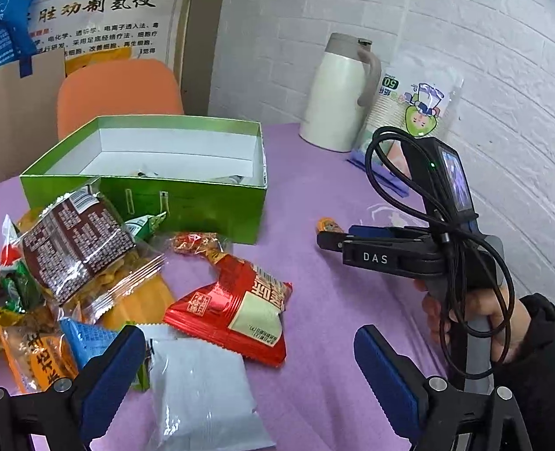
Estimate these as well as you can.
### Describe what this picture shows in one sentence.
A table with a purple cover holds assorted packaged snacks, a green box and a pale jug, while a hand at the right holds a black gripper device with cables and another gripper's jaws show at the bottom.

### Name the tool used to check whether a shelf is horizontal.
A spirit level

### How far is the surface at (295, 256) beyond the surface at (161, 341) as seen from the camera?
5.4 inches

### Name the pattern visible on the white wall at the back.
Painted brickwork

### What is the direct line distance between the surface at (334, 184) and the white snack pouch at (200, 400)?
14.9 inches

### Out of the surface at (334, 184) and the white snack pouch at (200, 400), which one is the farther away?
The surface at (334, 184)

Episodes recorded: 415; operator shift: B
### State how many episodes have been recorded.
415 episodes

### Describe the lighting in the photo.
Bright and fairly even

